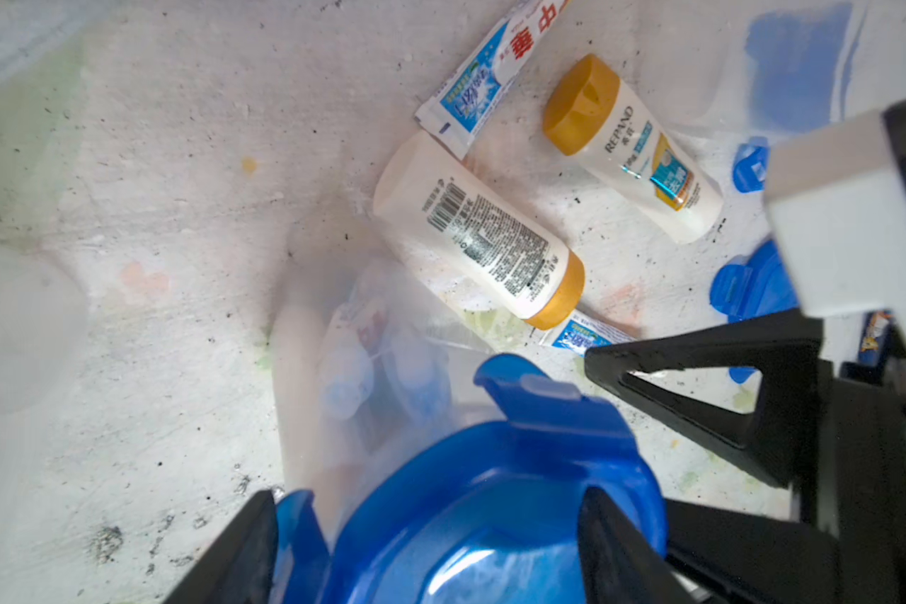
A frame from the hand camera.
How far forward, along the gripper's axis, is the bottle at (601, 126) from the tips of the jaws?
16.4 cm along the approach axis.

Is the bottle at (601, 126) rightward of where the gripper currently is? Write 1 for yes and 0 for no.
1

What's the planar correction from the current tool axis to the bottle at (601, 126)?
The gripper should go 8.0 cm right and 3.5 cm up.

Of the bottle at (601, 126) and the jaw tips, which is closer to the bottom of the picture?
The jaw tips are closer to the bottom edge than the bottle at (601, 126).

